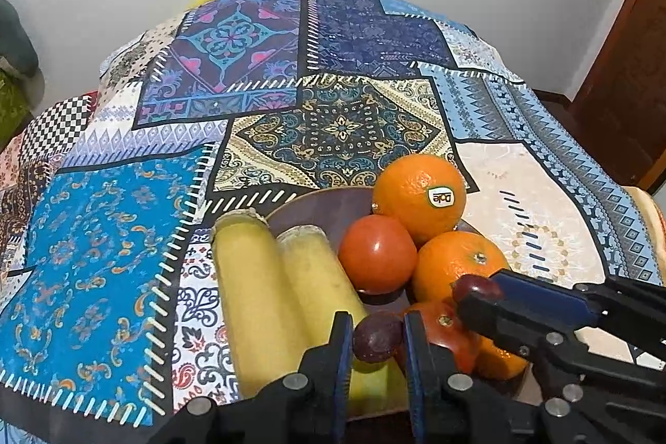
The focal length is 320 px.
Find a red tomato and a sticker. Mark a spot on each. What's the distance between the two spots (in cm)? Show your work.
Red tomato: pixel (378, 253), depth ~ 17.8 cm
Sticker: pixel (442, 196), depth ~ 19.6 cm
Gap in the image plane ~ 5.2 cm
Depth gap = 19.6 - 17.8 = 1.8 cm
Total distance = sqrt(gap in the image plane**2 + depth gap**2) = sqrt(5.2**2 + 1.8**2) = 5.5 cm
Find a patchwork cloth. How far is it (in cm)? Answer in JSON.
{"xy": [260, 100], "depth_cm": 31.1}
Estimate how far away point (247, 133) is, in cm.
28.6
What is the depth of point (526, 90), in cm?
41.5
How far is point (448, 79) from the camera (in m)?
0.380
